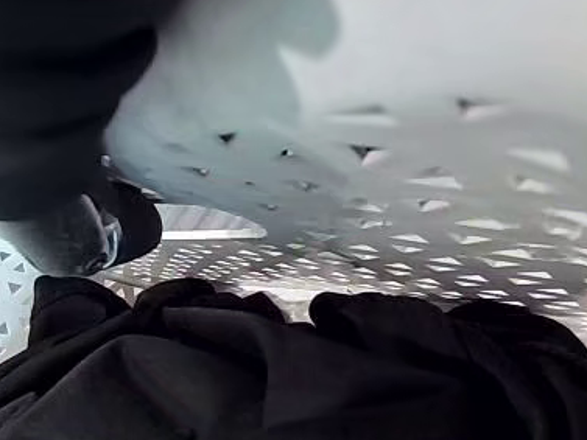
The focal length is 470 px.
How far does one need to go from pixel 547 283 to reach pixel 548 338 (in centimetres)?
1.2

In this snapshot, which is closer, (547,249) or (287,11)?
(287,11)

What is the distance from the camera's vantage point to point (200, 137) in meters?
0.077

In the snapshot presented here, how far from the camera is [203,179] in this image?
0.092 m

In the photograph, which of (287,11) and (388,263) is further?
(388,263)

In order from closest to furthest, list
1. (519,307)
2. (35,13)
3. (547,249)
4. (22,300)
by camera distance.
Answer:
(35,13) → (547,249) → (519,307) → (22,300)

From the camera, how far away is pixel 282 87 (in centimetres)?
6.1

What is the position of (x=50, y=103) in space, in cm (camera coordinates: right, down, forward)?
(-3.2, -1.5, 5.9)

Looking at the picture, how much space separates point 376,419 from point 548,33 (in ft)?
0.217

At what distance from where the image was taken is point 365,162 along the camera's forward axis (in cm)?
7.4

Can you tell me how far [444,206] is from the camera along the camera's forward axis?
0.083 m

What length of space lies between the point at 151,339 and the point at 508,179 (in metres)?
0.080

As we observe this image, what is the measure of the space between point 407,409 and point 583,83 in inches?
2.36

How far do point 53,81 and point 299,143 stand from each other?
35mm

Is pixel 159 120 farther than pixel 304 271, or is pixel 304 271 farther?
pixel 304 271

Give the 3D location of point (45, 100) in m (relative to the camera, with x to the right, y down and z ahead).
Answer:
(-0.032, -0.016, 0.058)

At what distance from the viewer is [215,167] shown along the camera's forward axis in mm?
85

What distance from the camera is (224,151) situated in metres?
0.079

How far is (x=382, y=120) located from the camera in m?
0.063

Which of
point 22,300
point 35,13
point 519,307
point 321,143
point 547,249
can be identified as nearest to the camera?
point 35,13

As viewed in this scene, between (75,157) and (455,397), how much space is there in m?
0.078

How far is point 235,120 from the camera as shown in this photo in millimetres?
70

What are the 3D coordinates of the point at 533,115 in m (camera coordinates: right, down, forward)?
(0.028, -0.012, 0.057)
